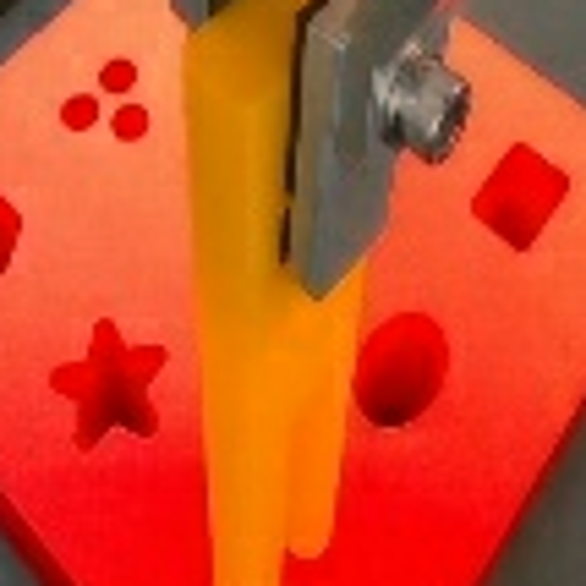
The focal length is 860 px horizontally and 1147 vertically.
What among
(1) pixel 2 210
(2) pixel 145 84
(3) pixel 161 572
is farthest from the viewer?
(2) pixel 145 84

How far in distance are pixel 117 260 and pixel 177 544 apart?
83 mm

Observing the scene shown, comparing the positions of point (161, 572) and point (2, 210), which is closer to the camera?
point (161, 572)

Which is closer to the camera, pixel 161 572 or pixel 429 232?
pixel 161 572

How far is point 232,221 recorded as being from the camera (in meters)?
0.134

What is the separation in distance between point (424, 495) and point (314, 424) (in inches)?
3.16

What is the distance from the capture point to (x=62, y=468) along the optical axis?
258mm

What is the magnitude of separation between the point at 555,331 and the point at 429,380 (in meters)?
0.043

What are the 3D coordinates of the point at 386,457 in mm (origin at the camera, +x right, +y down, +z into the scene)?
(28, 38, 267)

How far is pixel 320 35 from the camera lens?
0.114 meters

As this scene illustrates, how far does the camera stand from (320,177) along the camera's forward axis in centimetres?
12.4

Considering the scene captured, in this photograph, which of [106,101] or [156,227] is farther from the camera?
[106,101]

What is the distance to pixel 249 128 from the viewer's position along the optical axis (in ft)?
0.401

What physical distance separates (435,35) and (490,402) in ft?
0.565

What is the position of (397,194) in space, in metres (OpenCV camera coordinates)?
(0.037, -0.026, 0.316)

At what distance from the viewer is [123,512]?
253 mm

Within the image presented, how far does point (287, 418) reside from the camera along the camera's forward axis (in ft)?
0.577

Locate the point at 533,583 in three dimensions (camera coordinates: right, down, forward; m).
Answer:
(0.084, 0.077, 0.304)

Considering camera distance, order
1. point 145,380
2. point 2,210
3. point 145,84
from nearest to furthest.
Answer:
point 145,380, point 2,210, point 145,84

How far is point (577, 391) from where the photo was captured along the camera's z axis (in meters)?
0.282

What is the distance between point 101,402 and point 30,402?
31 mm

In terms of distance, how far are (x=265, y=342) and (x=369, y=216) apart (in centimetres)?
2.7

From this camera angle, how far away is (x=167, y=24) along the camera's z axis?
350 millimetres
